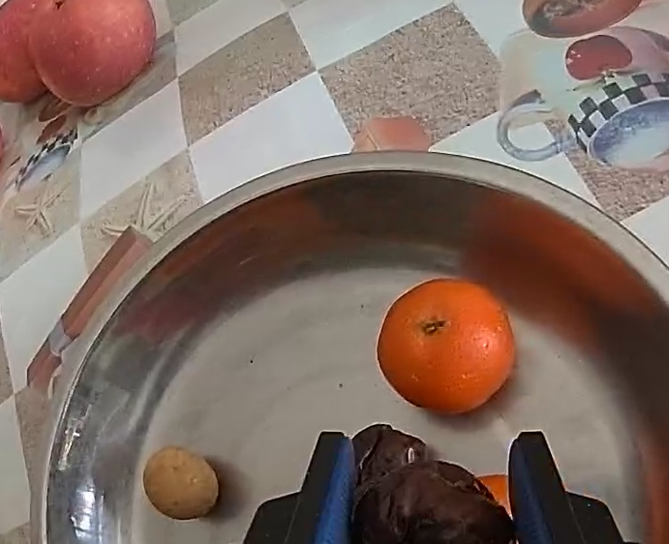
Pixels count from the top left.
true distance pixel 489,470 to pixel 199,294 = 11.8 cm
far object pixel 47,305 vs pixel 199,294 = pixel 47,305
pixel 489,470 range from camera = 16.8 cm
